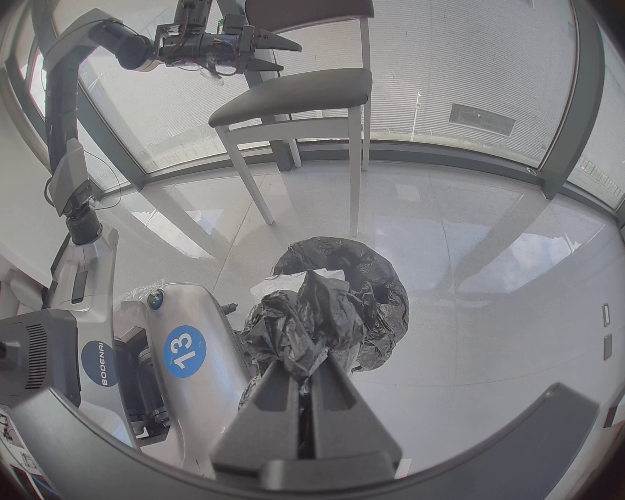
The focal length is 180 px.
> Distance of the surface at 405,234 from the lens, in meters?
0.567 meters.
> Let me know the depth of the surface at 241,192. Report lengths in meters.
Estimated at 0.808 meters.
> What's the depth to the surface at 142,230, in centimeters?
Estimated at 82.4 centimeters.
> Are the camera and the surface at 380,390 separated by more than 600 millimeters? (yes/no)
No
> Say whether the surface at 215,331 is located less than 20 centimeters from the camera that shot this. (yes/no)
No
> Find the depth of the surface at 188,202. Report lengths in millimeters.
The camera is 853 millimeters from the surface at 188,202.
